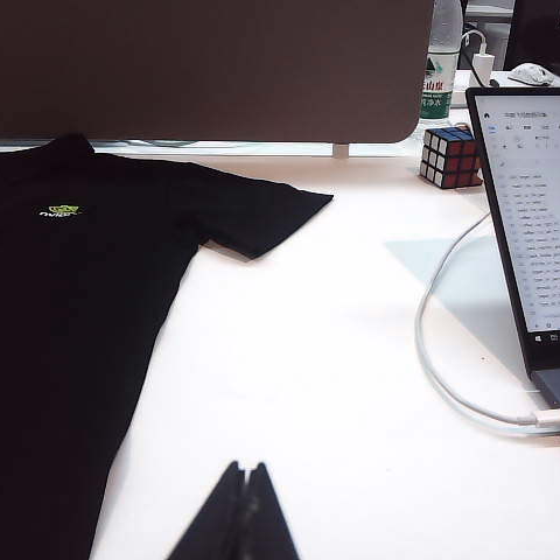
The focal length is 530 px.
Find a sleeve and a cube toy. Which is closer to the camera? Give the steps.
Sleeve: at (247, 215), depth ≈ 55.2 cm
Cube toy: at (449, 163), depth ≈ 62.0 cm
Depths: 55.2 < 62.0
Answer: sleeve
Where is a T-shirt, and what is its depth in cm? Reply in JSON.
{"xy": [57, 245], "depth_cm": 47.6}
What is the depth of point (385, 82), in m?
0.66
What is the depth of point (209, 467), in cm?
27.7
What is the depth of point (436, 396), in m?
0.33
